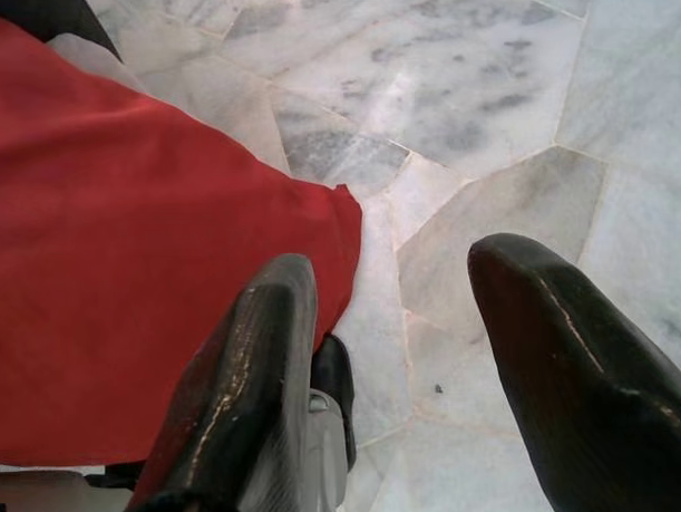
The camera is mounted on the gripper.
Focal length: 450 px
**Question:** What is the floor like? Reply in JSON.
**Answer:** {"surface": "floor", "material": "marble-like stone", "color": "white and grey"}

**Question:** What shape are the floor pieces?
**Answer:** Irregular, angular polygons

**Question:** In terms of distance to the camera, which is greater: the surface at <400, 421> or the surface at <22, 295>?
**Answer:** The surface at <400, 421>.

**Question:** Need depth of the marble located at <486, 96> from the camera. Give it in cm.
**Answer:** 70.5 cm.

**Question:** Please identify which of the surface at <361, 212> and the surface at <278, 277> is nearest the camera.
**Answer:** The surface at <278, 277>.

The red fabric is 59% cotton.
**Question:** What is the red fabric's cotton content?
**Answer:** 59%

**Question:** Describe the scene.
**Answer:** Two dark gripper fingers point down over a pale stone floor with grey veining. A large piece of red fabric covers much of the left side, with a black and grey object partly visible below it.

